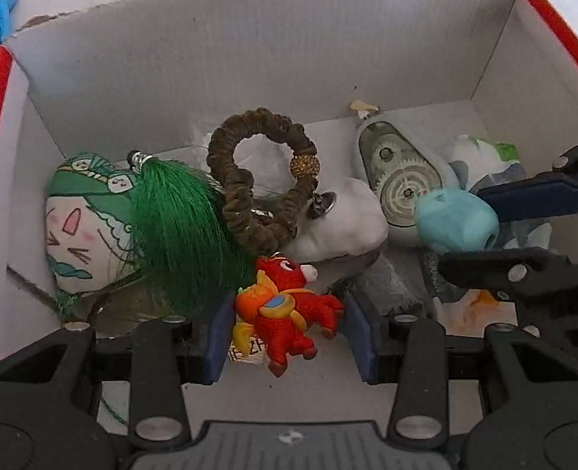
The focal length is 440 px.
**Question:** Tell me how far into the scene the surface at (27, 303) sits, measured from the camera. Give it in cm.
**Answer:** 15.2 cm or so.

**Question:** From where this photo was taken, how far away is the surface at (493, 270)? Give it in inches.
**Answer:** Around 5.7 in.

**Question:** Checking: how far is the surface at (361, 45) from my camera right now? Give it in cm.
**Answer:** It's 22.0 cm away.

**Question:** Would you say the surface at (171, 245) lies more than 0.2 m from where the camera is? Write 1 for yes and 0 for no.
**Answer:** 0

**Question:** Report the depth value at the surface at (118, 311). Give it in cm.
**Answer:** It's 18.6 cm away.

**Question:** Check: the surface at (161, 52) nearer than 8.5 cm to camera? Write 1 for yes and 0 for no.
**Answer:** 0

